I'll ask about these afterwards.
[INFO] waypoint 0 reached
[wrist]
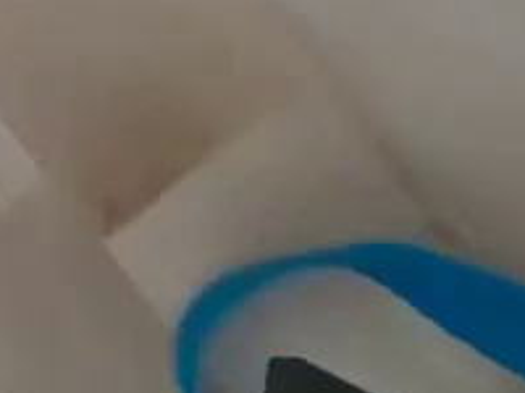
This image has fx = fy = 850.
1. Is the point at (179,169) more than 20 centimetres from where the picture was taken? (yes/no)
no
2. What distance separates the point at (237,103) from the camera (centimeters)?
The camera is 14.7 centimetres from the point at (237,103).
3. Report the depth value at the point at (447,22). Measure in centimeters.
It's 14.4 centimetres away.
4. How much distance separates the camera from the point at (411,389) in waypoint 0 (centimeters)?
The depth is 15.5 centimetres.
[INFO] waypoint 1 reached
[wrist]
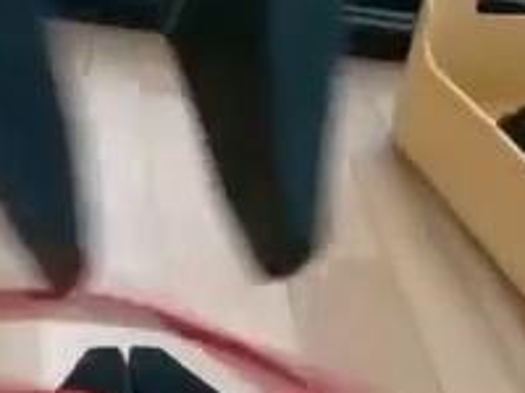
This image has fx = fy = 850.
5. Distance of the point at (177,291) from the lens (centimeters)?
32.1 centimetres or so.
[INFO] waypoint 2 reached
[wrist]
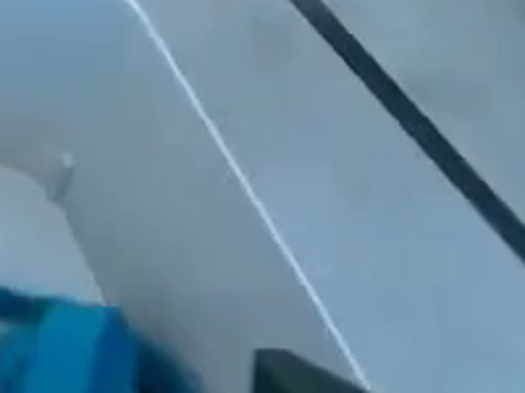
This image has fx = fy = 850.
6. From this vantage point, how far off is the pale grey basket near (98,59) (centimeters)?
Its depth is about 24.5 centimetres.
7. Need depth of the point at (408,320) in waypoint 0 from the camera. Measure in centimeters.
The depth is 15.3 centimetres.
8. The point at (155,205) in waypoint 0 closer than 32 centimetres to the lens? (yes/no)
yes
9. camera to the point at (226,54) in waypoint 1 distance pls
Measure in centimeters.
Depth: 12.7 centimetres.
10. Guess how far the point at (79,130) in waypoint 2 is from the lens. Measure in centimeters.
Roughly 26.2 centimetres from the viewpoint.
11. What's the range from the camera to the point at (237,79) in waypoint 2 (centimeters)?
164.3 centimetres from the camera.
